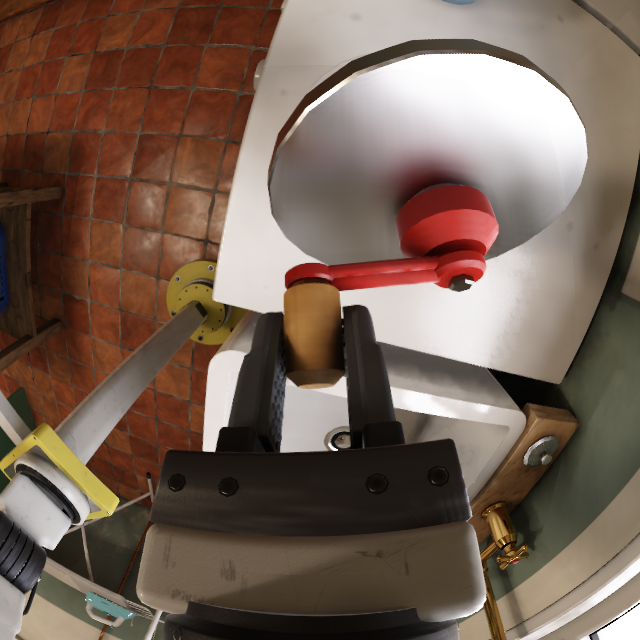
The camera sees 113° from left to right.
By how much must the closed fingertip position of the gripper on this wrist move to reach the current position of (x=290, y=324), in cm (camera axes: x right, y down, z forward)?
(-0.8, 0.0, -1.5)

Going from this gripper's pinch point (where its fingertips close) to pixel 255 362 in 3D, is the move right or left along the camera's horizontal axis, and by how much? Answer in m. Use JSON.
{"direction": "left", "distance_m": 0.019}

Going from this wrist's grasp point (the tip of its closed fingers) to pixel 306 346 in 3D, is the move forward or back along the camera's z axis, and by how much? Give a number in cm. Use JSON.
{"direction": "back", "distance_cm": 2.1}

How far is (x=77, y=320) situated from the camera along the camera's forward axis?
4.436 feet

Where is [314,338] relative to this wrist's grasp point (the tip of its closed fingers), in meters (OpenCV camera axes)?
(0.000, 0.005, -0.020)

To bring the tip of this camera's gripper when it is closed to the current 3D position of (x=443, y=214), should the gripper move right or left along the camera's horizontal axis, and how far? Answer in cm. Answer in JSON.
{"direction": "right", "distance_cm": 4.7}

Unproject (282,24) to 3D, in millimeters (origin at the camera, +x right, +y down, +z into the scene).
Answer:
(-43, -339, 263)

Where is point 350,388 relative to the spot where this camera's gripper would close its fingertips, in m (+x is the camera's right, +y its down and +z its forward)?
(0.011, 0.018, -0.037)

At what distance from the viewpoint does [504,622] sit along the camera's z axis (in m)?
0.329

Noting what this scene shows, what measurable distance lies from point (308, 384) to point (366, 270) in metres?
0.047

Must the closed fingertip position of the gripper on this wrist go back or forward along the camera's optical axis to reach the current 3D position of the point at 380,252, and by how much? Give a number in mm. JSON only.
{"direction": "forward", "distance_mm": 44}

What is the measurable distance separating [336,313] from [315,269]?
0.059 feet

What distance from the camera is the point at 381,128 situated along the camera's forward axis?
0.310ft

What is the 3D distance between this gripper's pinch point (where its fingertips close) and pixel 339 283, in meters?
0.019

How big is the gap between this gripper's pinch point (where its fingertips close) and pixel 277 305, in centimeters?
26.6

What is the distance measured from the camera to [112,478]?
1812 millimetres

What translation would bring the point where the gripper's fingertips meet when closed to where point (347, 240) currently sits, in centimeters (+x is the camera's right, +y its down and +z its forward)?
(1.6, -4.2, 3.1)

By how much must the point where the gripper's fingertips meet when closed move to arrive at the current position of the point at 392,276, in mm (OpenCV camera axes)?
(30, -18, -9)

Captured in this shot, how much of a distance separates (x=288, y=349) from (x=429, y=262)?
0.203 ft

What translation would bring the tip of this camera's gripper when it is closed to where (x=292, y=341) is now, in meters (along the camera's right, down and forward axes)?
(-0.007, 0.006, -0.018)
